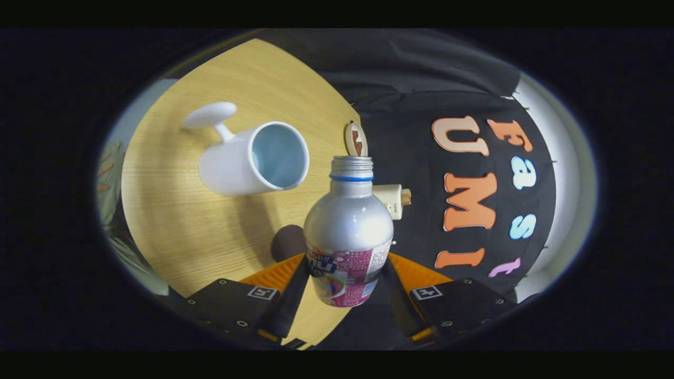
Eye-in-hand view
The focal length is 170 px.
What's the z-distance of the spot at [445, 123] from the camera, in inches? About 27.0 inches.
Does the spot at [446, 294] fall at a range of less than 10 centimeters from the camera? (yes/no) Yes.
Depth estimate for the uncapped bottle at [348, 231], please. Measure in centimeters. About 9.3 centimeters.
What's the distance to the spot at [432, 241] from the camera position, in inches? About 28.7 inches.
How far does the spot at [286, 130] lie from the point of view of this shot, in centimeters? About 14.6 centimeters.
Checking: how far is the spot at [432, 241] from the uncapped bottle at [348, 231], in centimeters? About 80.0 centimeters.
